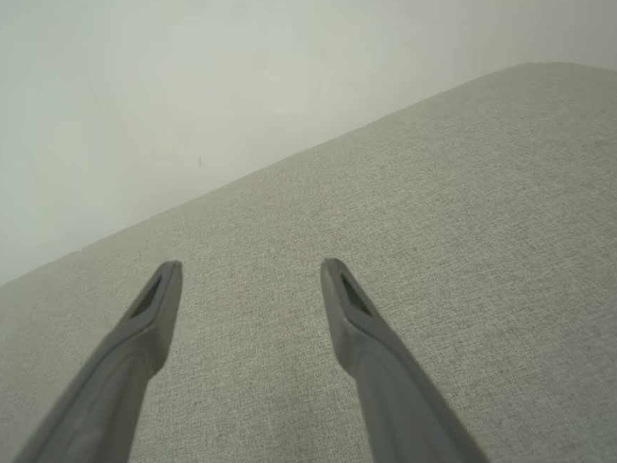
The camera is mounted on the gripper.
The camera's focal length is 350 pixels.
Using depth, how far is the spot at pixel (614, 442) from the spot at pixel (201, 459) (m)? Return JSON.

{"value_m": 0.191}

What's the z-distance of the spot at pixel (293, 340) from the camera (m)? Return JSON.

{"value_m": 0.216}

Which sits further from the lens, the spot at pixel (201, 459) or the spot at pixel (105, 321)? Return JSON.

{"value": "spot at pixel (105, 321)"}

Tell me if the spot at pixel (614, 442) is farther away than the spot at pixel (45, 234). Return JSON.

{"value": false}

